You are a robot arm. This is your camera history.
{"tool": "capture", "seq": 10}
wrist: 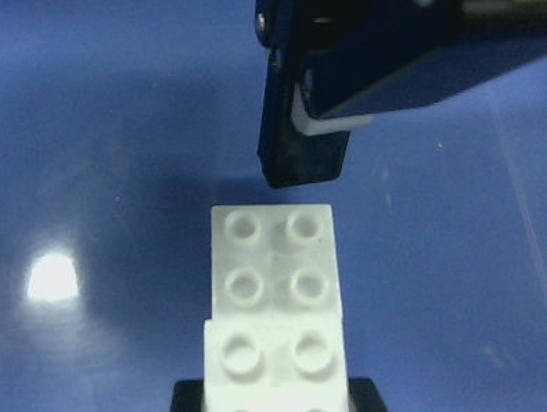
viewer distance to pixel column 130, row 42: 221 millimetres
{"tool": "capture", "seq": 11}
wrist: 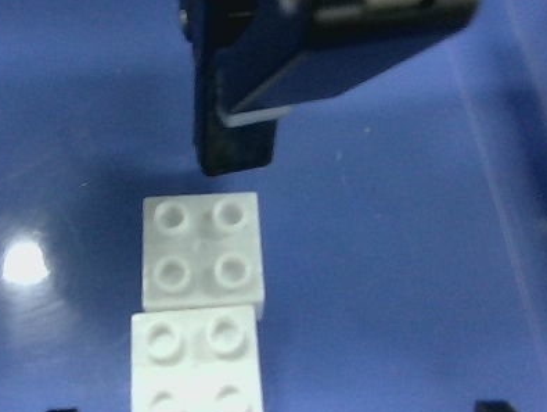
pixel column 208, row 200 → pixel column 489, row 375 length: 91 millimetres
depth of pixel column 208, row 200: 177 millimetres
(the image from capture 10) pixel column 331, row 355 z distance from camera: 149 millimetres
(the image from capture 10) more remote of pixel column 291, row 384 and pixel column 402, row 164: pixel column 402, row 164
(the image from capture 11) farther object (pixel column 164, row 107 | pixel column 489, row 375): pixel column 164, row 107
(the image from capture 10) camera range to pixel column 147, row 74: 215 millimetres
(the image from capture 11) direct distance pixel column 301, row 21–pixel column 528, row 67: 167 millimetres
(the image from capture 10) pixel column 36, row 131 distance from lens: 203 millimetres
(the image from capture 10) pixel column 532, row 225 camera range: 195 millimetres
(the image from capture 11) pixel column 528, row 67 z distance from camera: 228 millimetres
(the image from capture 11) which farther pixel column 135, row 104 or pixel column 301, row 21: pixel column 135, row 104
